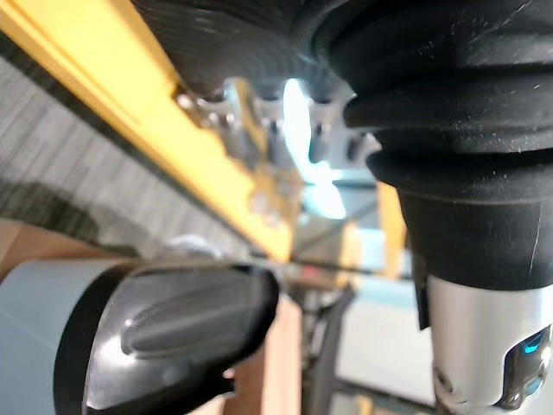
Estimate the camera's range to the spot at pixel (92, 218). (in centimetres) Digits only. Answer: 64.5
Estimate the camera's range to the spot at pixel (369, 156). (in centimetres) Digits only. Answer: 7.1
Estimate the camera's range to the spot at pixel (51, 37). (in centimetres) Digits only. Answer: 36.4
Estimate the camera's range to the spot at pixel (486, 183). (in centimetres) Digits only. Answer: 4.5
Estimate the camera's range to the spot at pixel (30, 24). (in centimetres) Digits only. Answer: 34.5
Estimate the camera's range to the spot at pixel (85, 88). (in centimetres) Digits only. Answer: 42.4
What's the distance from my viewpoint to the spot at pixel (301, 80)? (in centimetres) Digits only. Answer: 9.1
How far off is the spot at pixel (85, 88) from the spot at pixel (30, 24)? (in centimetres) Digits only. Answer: 9.8
